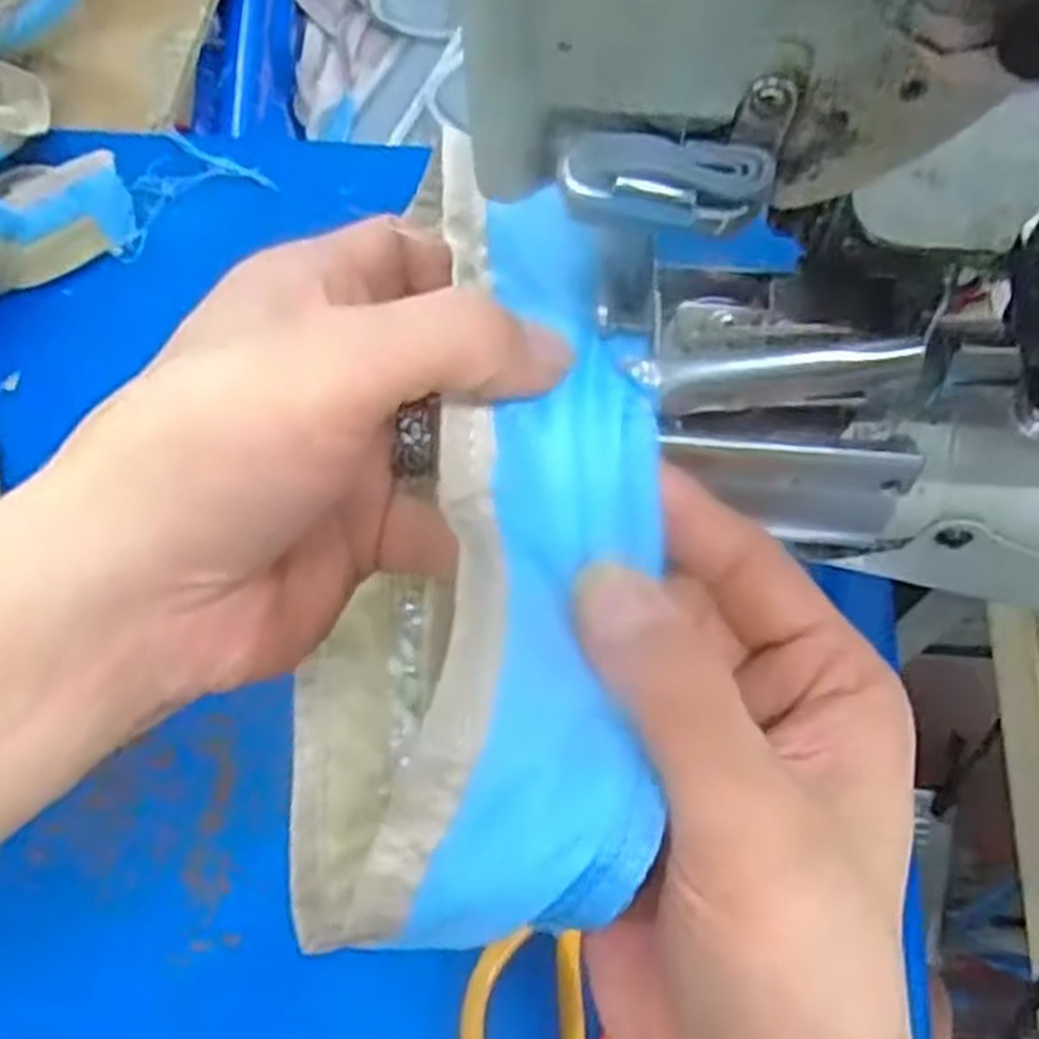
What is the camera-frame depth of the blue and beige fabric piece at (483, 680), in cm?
21.8
